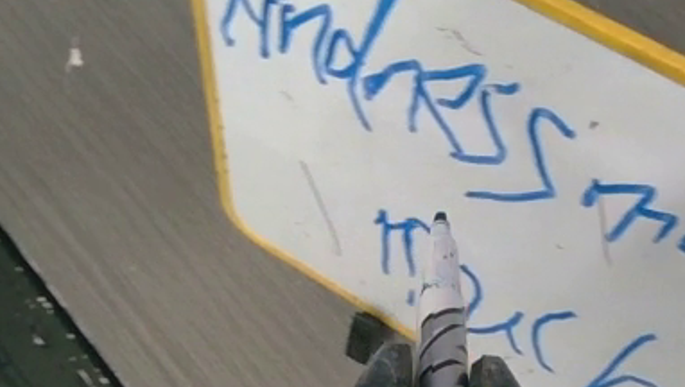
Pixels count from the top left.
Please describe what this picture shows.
A gripper holds a white marker with dark stripes over a yellow-edged whiteboard bearing blue handwriting, which rests on a grey-brown surface.
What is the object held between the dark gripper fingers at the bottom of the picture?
It is a marker with its tip exposed.
Which one is closer to the lens, point <180, 368> or the white marker at <436, 344>, in this image?
Closer: the white marker at <436, 344>
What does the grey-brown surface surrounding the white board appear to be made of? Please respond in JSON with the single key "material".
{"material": "wood or a wood-look laminate"}
